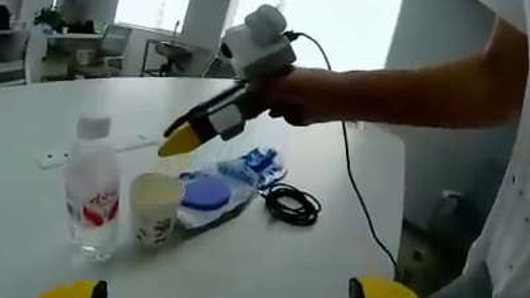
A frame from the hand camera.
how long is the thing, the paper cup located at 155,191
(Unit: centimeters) Roughly 9.3 centimeters.
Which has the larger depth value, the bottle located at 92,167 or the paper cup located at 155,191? The paper cup.
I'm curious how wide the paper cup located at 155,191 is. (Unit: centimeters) Roughly 5.5 centimeters.
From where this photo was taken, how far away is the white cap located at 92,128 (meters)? Roughly 0.226 meters.
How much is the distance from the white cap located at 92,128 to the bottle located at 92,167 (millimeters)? Roughly 38 millimeters.
